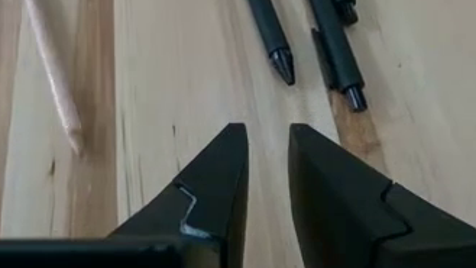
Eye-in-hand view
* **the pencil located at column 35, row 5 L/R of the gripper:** left
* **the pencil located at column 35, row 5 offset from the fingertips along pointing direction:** 0.119 meters
